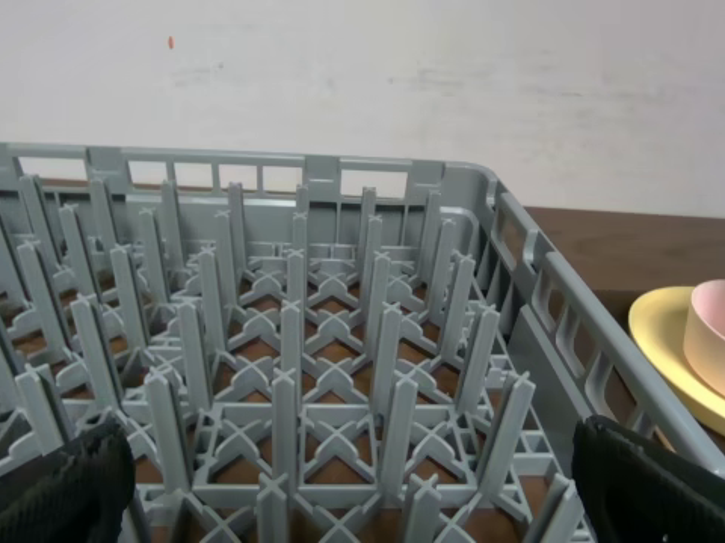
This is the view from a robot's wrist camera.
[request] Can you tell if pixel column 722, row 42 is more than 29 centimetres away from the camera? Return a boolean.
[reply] True
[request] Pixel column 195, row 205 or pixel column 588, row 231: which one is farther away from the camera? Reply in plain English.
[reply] It would be pixel column 588, row 231.
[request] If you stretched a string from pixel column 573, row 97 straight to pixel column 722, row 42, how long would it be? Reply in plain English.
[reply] It's about 15.7 centimetres.
